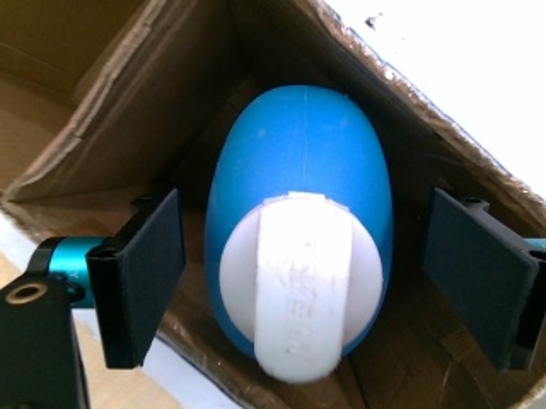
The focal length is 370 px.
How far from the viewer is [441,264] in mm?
96

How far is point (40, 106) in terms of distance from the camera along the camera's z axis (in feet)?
0.62

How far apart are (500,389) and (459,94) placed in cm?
20.2

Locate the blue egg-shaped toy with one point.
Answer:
(297, 230)

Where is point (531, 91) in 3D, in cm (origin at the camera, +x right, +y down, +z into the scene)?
(17.6, -7.7, 25.1)

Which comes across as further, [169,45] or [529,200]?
[169,45]

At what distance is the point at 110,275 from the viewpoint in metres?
0.07

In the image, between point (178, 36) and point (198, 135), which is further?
point (198, 135)

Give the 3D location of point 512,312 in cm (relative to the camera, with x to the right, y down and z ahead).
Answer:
(4.6, 2.1, 7.1)

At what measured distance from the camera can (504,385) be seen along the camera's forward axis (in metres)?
0.11

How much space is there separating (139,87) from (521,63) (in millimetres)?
256

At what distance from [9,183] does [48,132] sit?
69mm

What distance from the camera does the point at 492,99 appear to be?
0.828ft

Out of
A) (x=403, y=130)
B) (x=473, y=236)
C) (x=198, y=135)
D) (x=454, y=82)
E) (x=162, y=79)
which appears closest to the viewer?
(x=473, y=236)

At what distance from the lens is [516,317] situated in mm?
71

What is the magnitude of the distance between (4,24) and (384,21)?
0.22 m

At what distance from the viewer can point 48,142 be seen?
15.9 centimetres

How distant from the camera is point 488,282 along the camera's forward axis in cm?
7.7
